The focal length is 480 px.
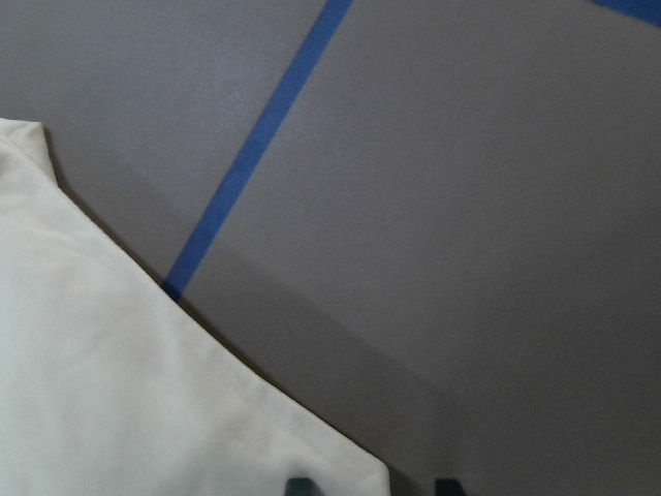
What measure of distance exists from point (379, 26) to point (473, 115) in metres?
0.053

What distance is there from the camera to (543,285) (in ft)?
0.534

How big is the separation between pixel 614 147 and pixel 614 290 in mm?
49

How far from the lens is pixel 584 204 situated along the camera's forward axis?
16.3 centimetres

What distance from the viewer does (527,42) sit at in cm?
17.5

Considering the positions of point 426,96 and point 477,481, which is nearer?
point 477,481

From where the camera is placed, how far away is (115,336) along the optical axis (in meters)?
0.172

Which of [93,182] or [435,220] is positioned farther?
[93,182]

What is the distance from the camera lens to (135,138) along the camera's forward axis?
21.2cm

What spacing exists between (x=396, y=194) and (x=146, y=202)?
0.108 meters

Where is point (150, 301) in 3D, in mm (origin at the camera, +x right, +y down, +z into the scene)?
(-67, 20, 177)

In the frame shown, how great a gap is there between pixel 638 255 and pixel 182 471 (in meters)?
0.167

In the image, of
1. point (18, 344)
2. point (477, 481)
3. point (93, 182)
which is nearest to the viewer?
point (477, 481)

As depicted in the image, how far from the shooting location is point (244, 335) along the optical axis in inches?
7.35

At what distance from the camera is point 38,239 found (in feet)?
0.626

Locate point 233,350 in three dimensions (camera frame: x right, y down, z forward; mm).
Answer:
(-38, 41, 187)

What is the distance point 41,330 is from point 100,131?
0.303ft

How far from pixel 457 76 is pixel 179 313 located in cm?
13.6

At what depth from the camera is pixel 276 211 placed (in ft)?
0.625

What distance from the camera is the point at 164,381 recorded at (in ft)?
0.546

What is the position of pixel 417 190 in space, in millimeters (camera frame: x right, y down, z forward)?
(32, -21, 178)

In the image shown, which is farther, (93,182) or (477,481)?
(93,182)

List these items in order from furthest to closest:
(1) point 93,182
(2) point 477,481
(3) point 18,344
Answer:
(1) point 93,182
(3) point 18,344
(2) point 477,481
